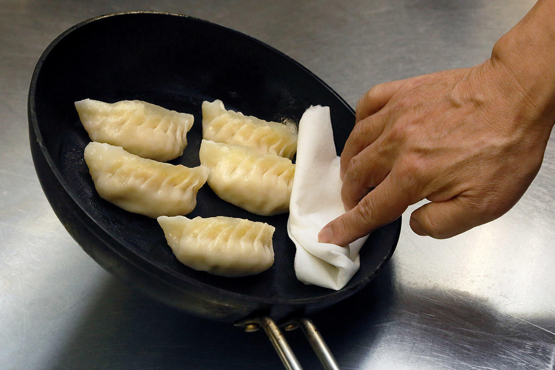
The range from the camera to the gyoza dumpling at (142, 181) is 19.0 inches.
Depth comparison of the spot at pixel (540, 64) and the spot at pixel (512, 291): the farther is the spot at pixel (512, 291).
By my estimate, the spot at pixel (184, 68) is 22.1 inches from the camera.
